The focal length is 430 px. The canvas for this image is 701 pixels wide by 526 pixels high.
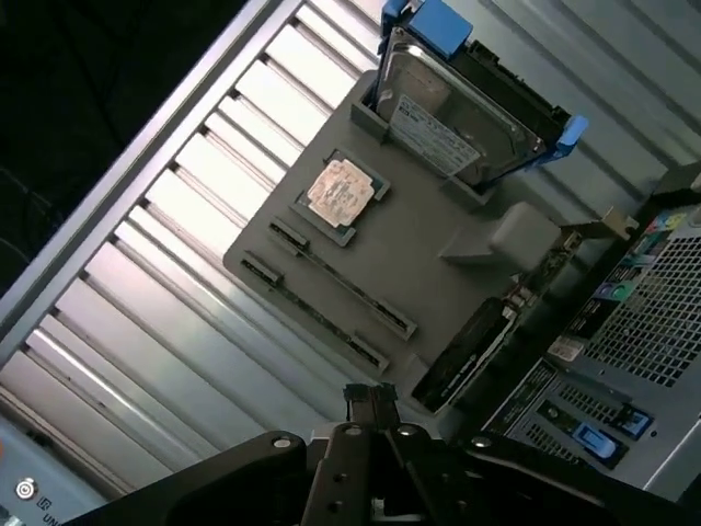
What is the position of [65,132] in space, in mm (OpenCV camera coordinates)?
(-765, -366, 1147)

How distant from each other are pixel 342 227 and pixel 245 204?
0.09 m

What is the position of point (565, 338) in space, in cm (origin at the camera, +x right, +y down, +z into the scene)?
(17.4, 5.6, 34.4)

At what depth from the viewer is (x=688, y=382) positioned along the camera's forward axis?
22.3 cm

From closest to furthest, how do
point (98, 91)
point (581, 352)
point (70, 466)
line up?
point (581, 352), point (70, 466), point (98, 91)

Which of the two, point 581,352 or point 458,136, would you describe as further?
point 581,352

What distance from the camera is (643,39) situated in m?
0.37

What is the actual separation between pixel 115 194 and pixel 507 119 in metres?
0.31

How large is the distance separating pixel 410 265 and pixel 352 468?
0.28 metres

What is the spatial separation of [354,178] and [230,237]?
0.12 metres

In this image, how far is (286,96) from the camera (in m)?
0.36

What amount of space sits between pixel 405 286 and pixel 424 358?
0.203 ft

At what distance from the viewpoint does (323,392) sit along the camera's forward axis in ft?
1.20

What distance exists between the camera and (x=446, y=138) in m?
0.28

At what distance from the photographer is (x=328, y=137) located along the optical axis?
1.168 ft

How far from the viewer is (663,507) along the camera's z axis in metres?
0.07

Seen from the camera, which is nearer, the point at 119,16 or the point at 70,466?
the point at 70,466

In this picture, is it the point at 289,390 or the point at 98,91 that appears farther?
the point at 98,91

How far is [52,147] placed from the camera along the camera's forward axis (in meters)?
1.15

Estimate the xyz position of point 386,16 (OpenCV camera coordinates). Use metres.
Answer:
(0.018, -0.126, 0.214)

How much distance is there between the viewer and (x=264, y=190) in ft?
1.19

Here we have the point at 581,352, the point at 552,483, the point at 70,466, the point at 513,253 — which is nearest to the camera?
the point at 552,483

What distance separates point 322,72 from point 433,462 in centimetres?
34.3
